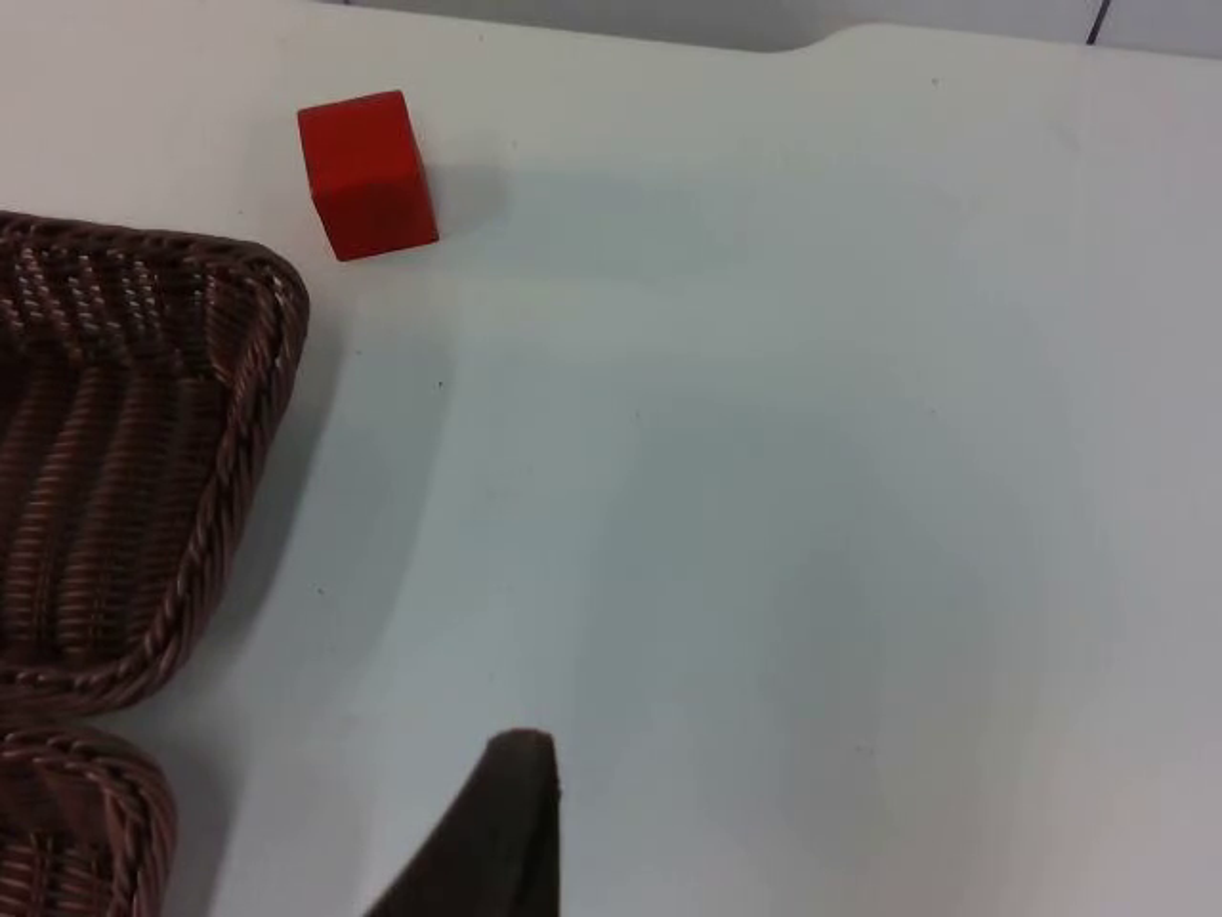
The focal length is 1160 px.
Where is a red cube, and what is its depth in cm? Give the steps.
Location: (367, 172)
Edges: (309, 188), (423, 164)
Size in pixels = sqrt((423 - 309)^2 + (188 - 164)^2) = 116 px
True size ≈ 5.0 cm
Depth = focal length * true size / size in pixels = 1160 * 5.0 / 116 = 50.0 cm
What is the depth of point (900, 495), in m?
0.48
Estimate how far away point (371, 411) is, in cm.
51.2
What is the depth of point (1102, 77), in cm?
57.9
